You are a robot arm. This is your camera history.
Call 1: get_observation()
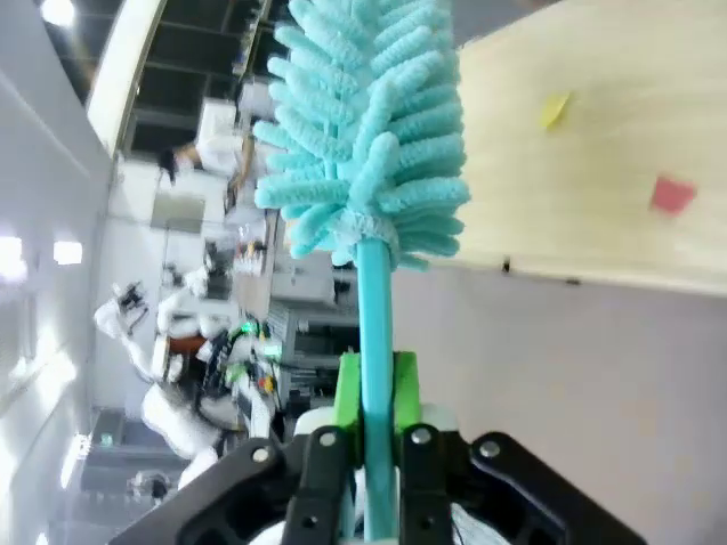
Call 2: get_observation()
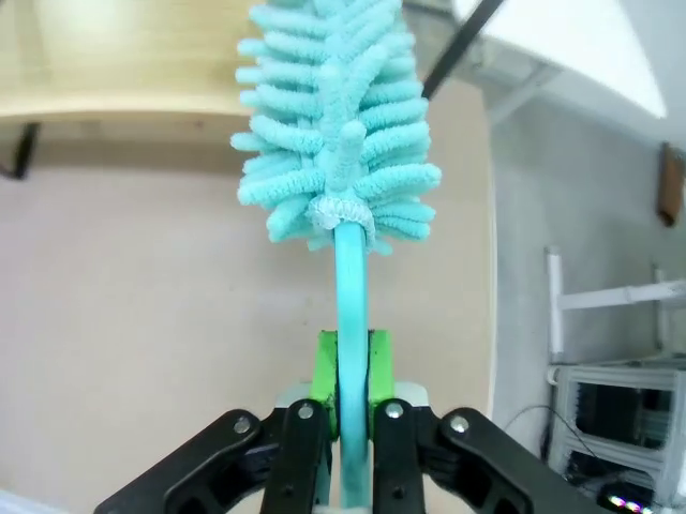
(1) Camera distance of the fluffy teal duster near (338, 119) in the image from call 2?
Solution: Roughly 0.4 feet.
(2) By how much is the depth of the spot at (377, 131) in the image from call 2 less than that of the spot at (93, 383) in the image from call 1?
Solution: 15.8 feet.
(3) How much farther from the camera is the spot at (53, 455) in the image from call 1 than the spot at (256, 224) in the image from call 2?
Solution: 8.5 feet.
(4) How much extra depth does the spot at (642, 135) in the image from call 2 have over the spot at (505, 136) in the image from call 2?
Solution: Roughly 0.8 feet.
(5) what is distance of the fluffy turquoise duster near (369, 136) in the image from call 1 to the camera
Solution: Roughly 0.4 feet.
